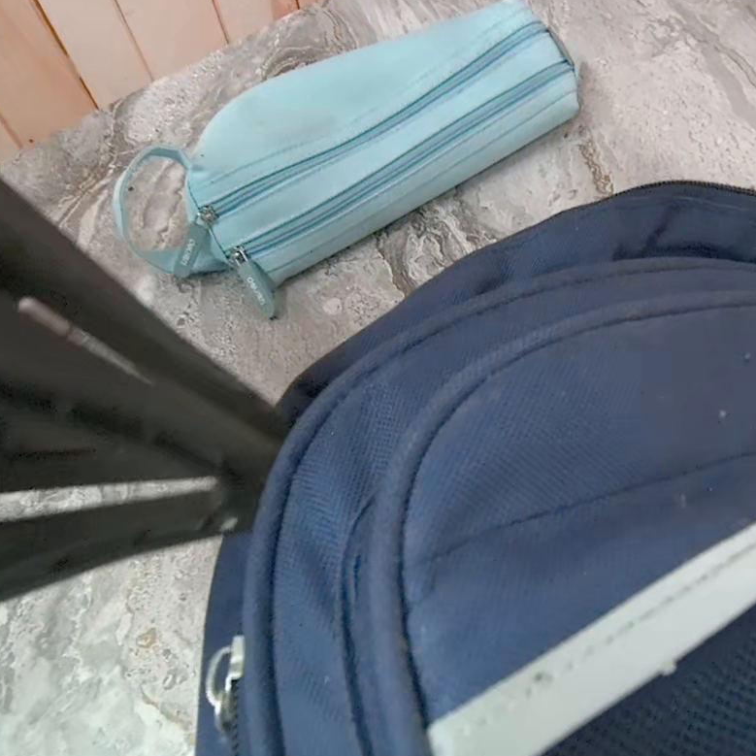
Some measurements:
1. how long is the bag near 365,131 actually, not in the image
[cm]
Looks like 24.5cm.
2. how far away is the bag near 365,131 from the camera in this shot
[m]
It's about 0.347m away.
